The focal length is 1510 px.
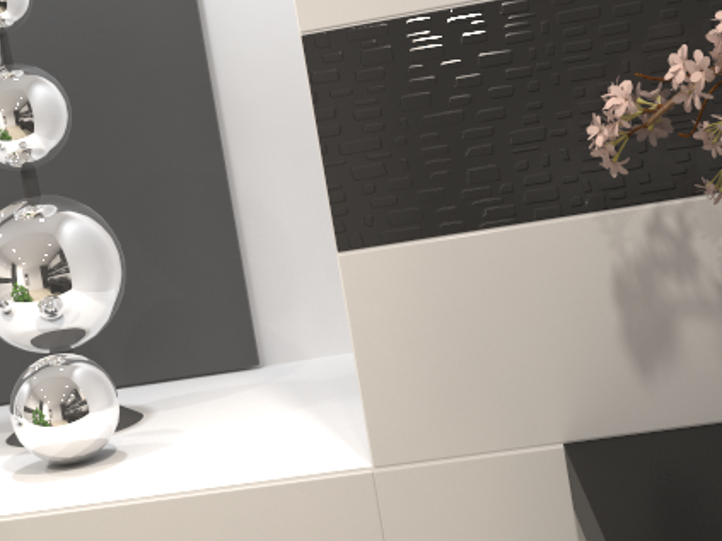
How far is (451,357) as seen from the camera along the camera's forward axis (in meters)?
1.94

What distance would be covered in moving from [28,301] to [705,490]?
112 cm

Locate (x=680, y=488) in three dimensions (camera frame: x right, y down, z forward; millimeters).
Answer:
(336, 232, 1687)

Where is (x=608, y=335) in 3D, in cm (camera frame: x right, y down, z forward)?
(30, 8, 193)

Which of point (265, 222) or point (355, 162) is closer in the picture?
point (355, 162)

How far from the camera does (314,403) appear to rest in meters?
2.40

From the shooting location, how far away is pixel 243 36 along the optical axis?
2730 mm

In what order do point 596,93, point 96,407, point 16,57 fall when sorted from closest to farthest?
point 596,93
point 96,407
point 16,57

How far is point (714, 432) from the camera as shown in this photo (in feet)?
6.22

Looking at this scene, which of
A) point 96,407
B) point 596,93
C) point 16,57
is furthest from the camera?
point 16,57

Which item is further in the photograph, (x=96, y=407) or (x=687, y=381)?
(x=96, y=407)

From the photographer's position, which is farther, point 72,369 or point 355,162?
point 72,369

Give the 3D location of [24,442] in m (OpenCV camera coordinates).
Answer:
(-0.49, 0.25, 2.18)

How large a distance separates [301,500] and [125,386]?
92 centimetres

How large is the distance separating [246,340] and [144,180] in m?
0.35

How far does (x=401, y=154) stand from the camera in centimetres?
191

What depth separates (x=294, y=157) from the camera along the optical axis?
9.05ft

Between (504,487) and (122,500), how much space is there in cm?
49

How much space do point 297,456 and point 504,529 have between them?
295 mm

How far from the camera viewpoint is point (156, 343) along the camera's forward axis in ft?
9.12

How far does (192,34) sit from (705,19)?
1.10 m

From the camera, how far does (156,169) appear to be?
274 centimetres

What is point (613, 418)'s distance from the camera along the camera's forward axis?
1.94 meters
